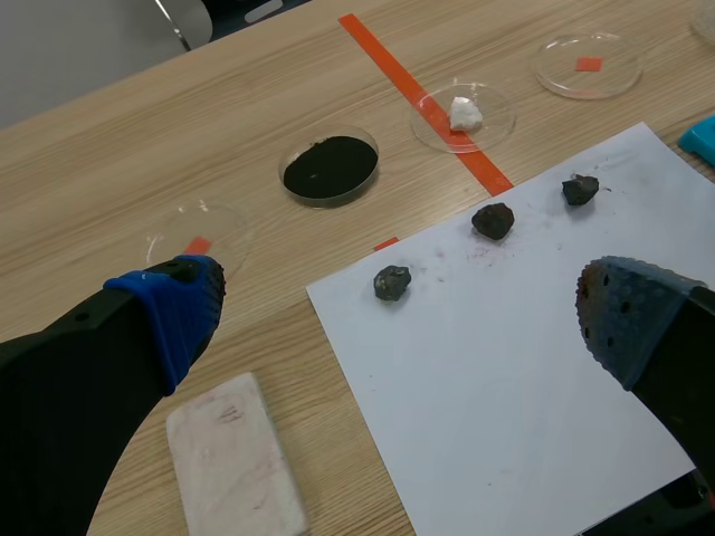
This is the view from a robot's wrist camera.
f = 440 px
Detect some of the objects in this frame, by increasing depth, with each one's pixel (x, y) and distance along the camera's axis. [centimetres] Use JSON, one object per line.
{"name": "white rectangular block", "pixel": [234, 475], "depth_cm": 25.0}
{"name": "white paper sheet", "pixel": [469, 370], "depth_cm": 27.5}
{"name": "dark rock", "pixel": [391, 283], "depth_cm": 29.8}
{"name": "dark rock", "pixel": [494, 221], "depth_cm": 31.4}
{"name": "dark rock", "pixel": [577, 191], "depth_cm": 31.4}
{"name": "orange tape strip", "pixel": [477, 162], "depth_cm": 36.5}
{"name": "orange tape strip", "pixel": [199, 245], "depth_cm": 36.7}
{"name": "clear petri dish", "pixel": [200, 227], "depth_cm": 37.8}
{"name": "white rock", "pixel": [465, 114], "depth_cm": 37.9}
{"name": "black powder", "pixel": [333, 166], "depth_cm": 38.5}
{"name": "clear petri dish", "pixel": [333, 166], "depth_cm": 38.5}
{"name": "clear petri dish", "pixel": [598, 65], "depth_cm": 40.1}
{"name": "clear petri dish", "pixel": [429, 118], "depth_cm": 40.2}

